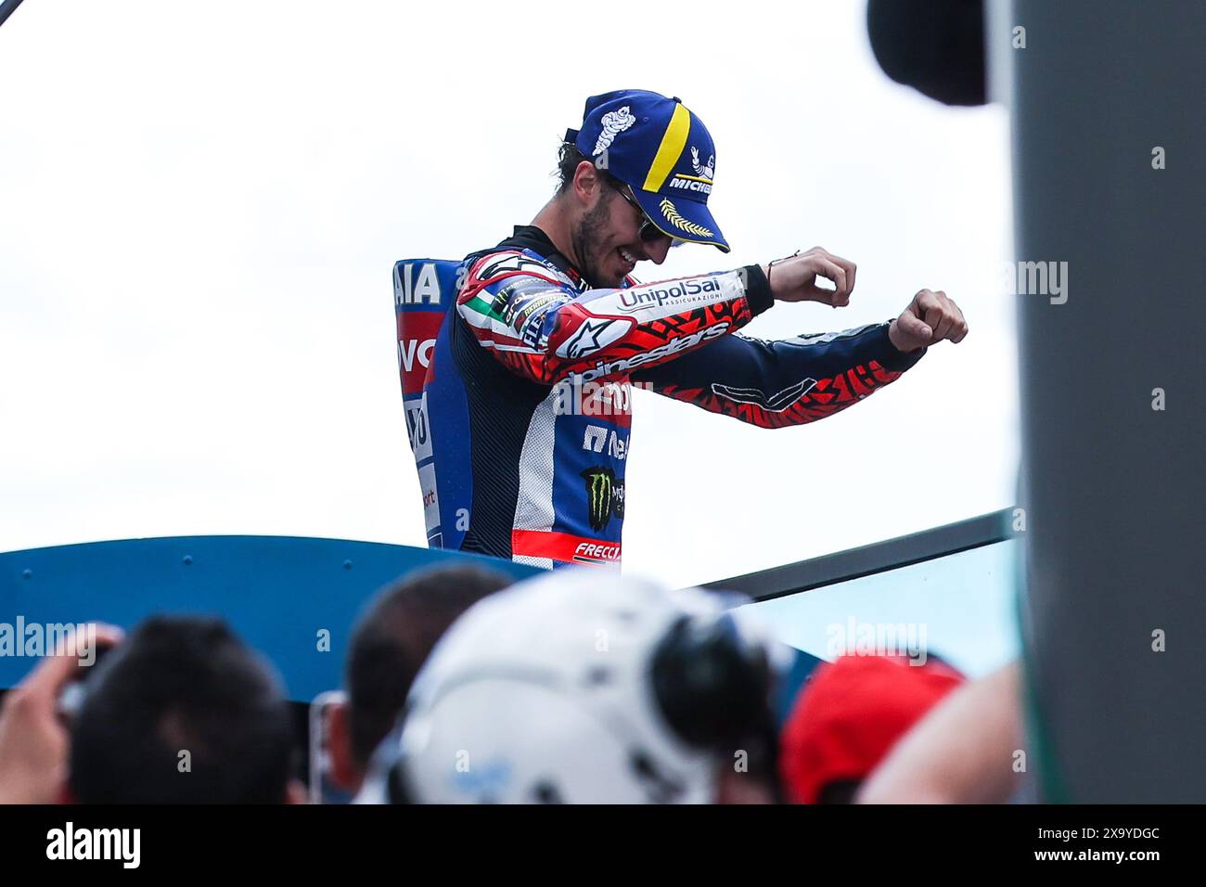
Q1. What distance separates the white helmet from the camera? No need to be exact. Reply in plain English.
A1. 2.0 m, roughly.

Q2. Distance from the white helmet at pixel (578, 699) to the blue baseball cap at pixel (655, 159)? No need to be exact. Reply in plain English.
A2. Best guess: 1.3 m.

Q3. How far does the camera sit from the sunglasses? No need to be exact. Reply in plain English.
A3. Roughly 3.2 m from the viewpoint.

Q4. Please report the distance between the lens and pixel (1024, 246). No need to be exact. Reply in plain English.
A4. Roughly 2.1 m.

